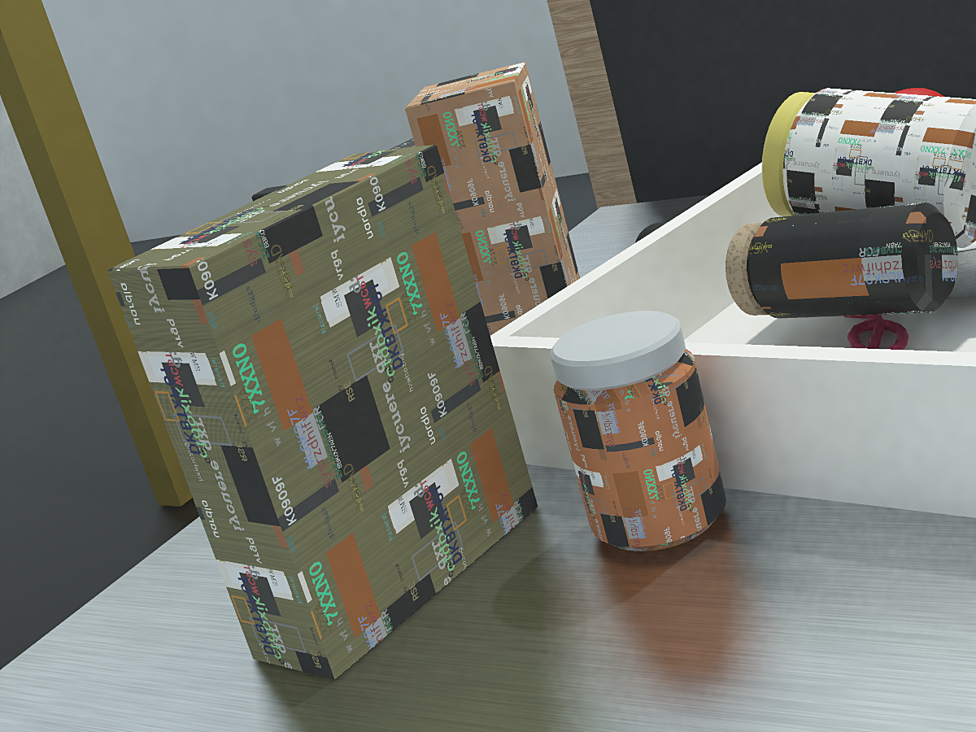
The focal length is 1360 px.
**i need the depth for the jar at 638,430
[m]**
0.629m

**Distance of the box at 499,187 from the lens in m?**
0.851m

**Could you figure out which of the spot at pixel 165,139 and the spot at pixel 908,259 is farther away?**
The spot at pixel 165,139

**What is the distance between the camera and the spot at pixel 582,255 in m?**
1.158m

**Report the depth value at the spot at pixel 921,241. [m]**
0.742m

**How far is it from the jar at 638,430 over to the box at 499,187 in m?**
0.270m

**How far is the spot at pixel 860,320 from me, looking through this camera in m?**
0.853m

